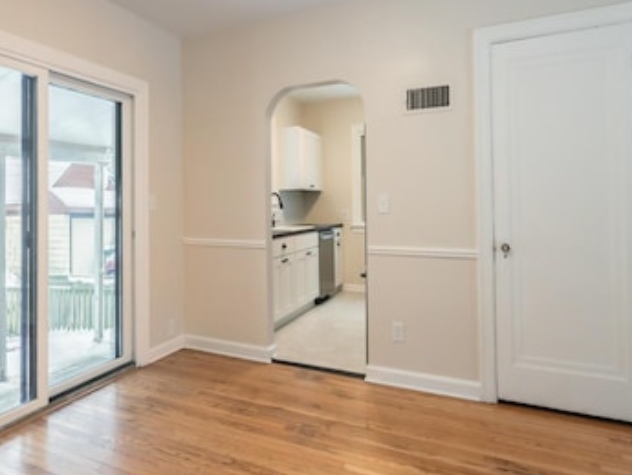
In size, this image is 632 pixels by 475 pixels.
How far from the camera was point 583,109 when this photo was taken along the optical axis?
2.86 metres

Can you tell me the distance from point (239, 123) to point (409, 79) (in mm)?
1351

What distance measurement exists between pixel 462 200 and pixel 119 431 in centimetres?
247

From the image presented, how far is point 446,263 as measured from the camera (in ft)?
10.5

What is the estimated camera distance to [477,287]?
3117 millimetres

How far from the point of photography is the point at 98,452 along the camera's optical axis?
2237mm

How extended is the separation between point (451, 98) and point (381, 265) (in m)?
1.19

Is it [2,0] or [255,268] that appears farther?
[255,268]

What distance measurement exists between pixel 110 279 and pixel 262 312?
1.21 metres

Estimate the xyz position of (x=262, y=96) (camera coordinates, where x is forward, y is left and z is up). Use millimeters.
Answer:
(3567, 440, 1126)

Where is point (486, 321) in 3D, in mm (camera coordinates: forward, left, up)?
(3104, -1025, -513)

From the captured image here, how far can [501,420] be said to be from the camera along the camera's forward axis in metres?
2.88

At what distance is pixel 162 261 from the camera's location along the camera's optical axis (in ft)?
12.0

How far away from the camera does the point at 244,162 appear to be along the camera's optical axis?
12.0 feet

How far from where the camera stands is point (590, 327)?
295cm

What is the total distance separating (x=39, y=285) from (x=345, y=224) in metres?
4.64

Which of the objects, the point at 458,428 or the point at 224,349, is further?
the point at 224,349

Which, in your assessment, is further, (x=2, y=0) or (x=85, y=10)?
(x=85, y=10)

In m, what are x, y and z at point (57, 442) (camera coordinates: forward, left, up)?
(2.29, 1.36, -1.07)

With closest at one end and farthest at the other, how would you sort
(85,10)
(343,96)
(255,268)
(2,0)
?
1. (2,0)
2. (85,10)
3. (255,268)
4. (343,96)

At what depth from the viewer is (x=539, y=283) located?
302 cm

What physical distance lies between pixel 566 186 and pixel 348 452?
1.95 meters

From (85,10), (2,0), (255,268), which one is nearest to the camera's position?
(2,0)
